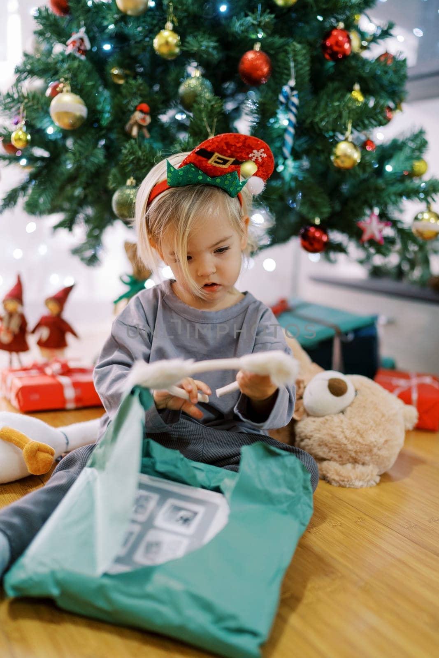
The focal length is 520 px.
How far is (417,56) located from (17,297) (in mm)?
1389

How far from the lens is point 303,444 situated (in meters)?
0.97

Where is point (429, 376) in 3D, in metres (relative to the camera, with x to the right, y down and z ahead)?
(0.58, 0.13, 1.43)

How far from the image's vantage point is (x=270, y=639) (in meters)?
0.57

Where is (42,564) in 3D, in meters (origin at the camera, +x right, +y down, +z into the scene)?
(-0.19, 0.25, 0.55)

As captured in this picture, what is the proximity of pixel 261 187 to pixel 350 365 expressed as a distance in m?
0.72

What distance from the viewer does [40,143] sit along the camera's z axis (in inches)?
44.5

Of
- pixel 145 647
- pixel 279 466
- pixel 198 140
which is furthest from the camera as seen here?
pixel 198 140

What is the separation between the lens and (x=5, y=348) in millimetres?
1306

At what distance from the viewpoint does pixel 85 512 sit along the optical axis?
606 mm

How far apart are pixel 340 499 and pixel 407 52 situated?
142 centimetres

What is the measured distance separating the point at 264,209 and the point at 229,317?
0.32m

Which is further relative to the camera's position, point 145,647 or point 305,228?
point 305,228

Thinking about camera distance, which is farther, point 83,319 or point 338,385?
point 83,319

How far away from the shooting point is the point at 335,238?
1434mm

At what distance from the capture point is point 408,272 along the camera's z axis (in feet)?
6.09

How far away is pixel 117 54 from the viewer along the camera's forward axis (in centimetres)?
105

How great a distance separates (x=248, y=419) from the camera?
2.66 feet

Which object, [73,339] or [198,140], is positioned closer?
[198,140]

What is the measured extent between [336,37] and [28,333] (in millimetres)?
982

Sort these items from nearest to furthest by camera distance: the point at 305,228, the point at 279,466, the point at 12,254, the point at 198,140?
the point at 279,466
the point at 198,140
the point at 305,228
the point at 12,254

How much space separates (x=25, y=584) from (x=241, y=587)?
23 cm

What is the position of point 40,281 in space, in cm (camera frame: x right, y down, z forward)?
(-58, -15, 169)
